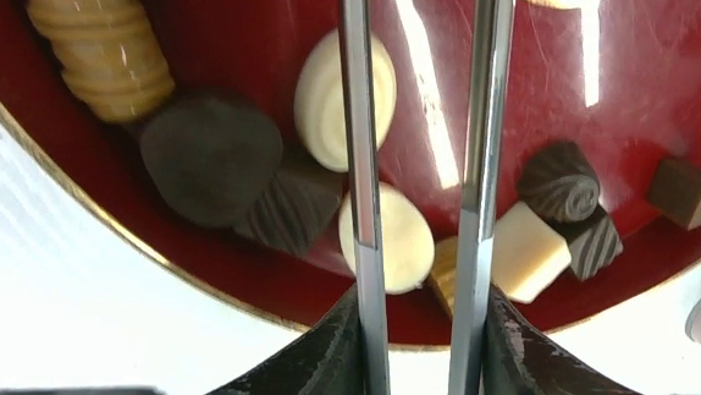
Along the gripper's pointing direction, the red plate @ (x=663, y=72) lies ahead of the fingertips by 8 cm.
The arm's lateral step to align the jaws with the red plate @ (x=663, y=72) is 9 cm to the right.
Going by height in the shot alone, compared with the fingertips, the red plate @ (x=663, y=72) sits higher.
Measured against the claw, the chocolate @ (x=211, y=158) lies left.
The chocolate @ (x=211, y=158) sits 13 cm from the camera.
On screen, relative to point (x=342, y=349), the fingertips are higher.
